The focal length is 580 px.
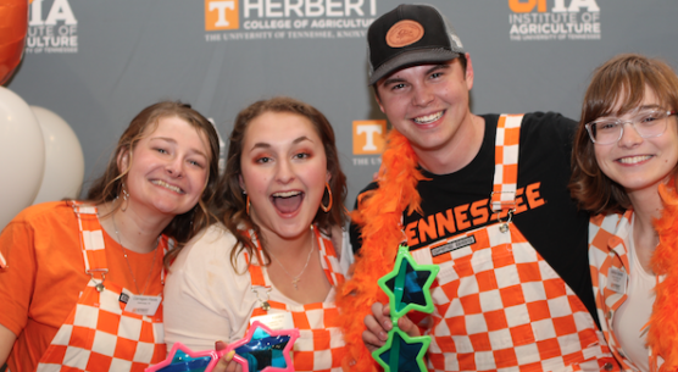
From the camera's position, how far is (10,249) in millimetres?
1790

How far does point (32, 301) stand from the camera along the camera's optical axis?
70.8 inches

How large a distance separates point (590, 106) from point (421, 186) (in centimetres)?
60

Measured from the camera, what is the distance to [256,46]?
2.63 m

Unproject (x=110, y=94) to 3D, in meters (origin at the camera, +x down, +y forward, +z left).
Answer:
(-0.41, 2.67, 1.02)

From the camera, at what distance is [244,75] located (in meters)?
2.63

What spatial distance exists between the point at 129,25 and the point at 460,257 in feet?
6.01

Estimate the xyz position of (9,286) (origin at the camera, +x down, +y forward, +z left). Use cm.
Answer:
(28, 176, 94)

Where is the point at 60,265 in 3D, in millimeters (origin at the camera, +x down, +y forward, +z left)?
(229, 1785, 811)

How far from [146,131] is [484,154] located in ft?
3.52

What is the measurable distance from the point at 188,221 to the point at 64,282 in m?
0.43

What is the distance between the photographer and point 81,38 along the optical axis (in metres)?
2.68

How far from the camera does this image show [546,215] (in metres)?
1.74

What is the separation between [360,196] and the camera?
2053 millimetres

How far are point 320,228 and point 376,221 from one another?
265mm

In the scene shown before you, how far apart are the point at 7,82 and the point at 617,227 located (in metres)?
2.58

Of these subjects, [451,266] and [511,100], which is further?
[511,100]

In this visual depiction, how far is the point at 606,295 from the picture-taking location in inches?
64.9

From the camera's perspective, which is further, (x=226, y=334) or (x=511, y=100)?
(x=511, y=100)

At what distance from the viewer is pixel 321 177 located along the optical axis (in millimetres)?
1862

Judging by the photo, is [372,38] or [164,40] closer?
[372,38]
